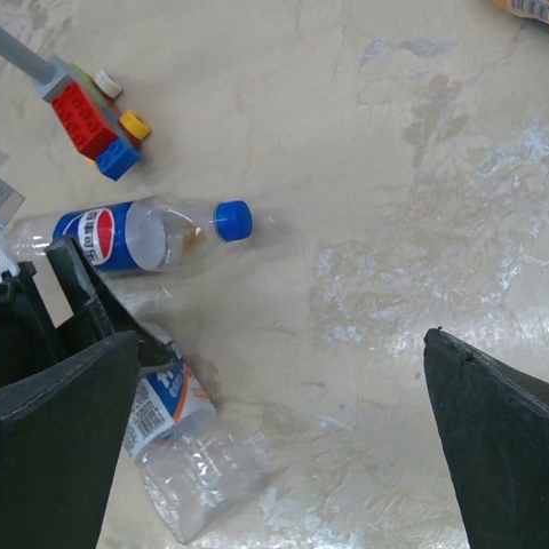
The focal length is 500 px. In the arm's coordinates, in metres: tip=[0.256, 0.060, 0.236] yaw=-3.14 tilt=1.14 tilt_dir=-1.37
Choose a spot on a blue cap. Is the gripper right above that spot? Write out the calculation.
Blue cap: pixel (233, 221)
Where the gripper would land: (405, 402)
Offset right in the image ≈ -0.106 m
Offset up in the image ≈ 0.131 m
Image right, in the arm's axes = (cos(yaw), sin(yaw)) = (cos(-3.14), sin(-3.14)) = (-1.000, -0.002)
Image up, in the arm's axes = (-sin(yaw), cos(yaw)) = (0.002, -1.000)
Move = offset right · image right + offset up · image up = -0.106 · (-1.000, -0.002) + 0.131 · (0.002, -1.000) = (0.106, -0.131) m
New position = tip + move = (0.256, 0.060) + (0.106, -0.131) = (0.362, -0.071) m
Length of the move = √(0.106² + (-0.131)²) = 0.169 m
Lined up (within 0.02 m)? 0.169 ≥ 0.02, so no
